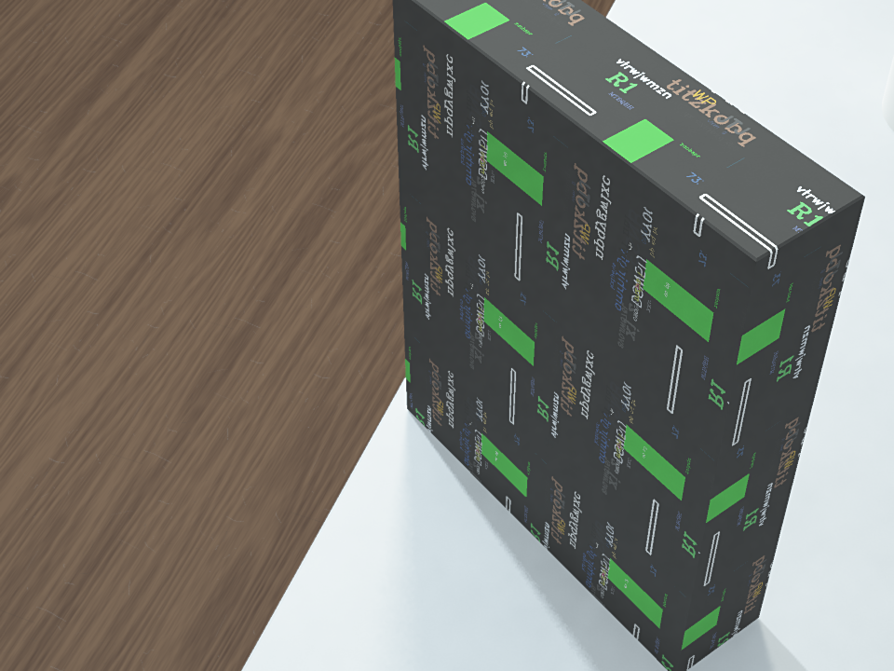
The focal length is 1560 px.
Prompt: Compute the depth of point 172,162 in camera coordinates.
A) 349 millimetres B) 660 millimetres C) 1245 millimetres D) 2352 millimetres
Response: D

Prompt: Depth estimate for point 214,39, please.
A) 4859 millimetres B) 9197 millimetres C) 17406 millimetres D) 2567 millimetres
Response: D

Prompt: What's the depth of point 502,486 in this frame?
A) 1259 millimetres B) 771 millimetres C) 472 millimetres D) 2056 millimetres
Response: B

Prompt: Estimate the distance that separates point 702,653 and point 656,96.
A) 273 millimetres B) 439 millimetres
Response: A

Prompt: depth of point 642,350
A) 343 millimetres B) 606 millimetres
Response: B

